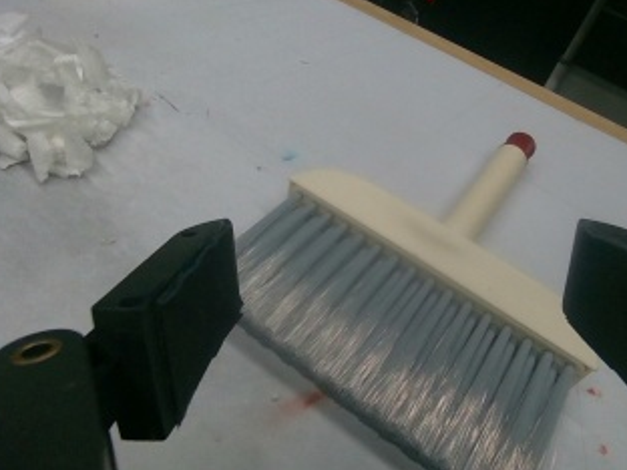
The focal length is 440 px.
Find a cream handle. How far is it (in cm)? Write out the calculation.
Pixel: (481, 199)
Edge pixels: (479, 175), (505, 193)
Size in pixels = √((505 − 479)² + (193 − 175)²) = 32 px
Real size ≈ 2.0 cm
Distance = focal length × real size ÷ size in pixels = 440 × 2.0 ÷ 32 = 27.5 cm
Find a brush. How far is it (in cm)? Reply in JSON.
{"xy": [423, 330], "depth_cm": 18.5}
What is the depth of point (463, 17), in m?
1.735
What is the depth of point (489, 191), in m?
0.274
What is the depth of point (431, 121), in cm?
34.3
